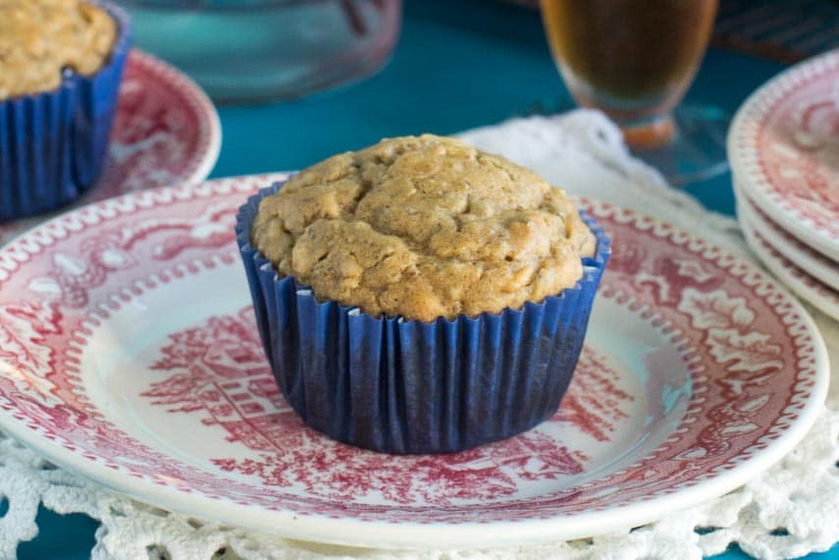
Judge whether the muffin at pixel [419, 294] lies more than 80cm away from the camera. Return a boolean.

False

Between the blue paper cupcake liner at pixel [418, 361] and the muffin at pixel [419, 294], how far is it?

1.4cm or so.

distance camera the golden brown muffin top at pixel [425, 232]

It's about 36.3cm away.

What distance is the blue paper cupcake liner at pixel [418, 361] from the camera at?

Its depth is about 36.0cm.

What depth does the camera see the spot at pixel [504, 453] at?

It's about 37.2cm away.

